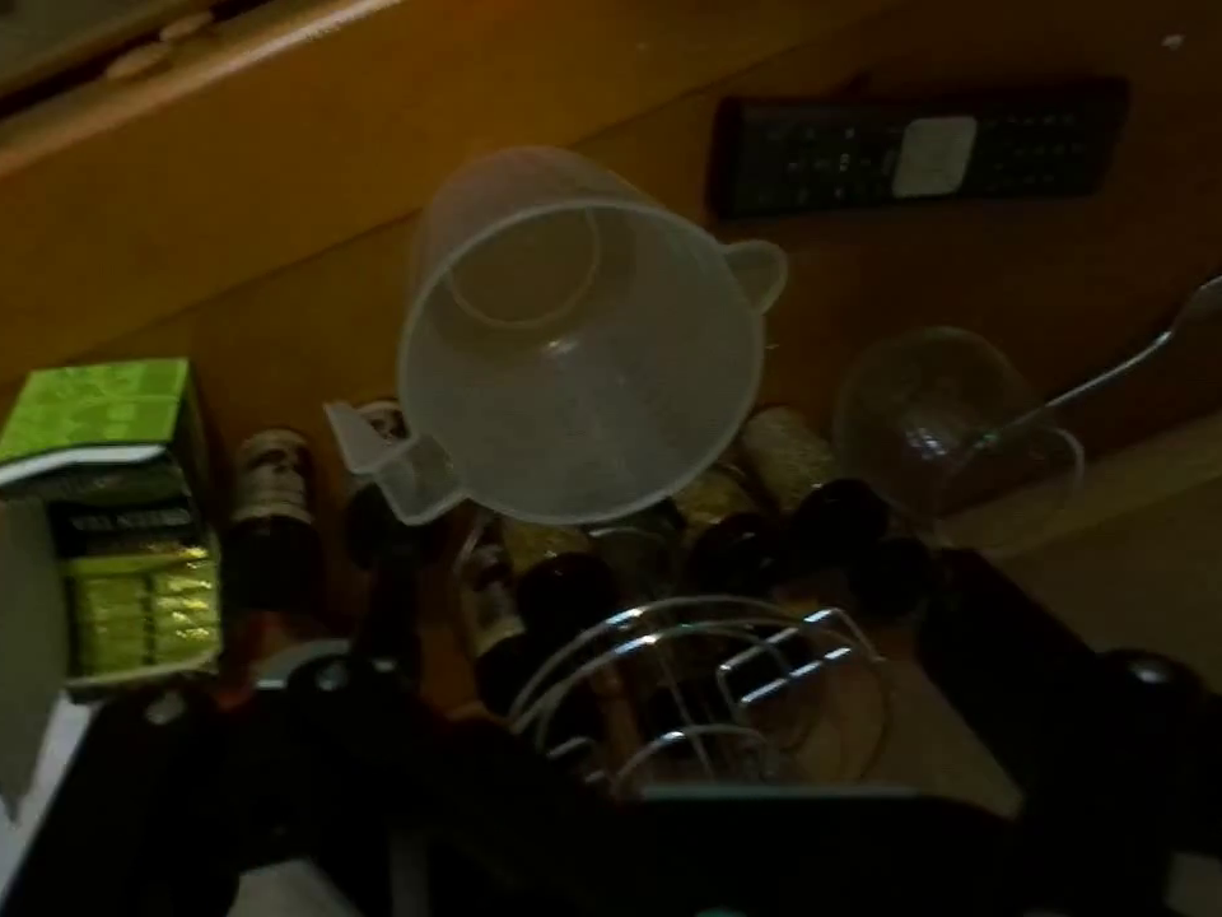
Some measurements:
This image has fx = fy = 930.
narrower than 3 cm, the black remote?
no
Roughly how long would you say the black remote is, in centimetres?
approximately 18.7 cm
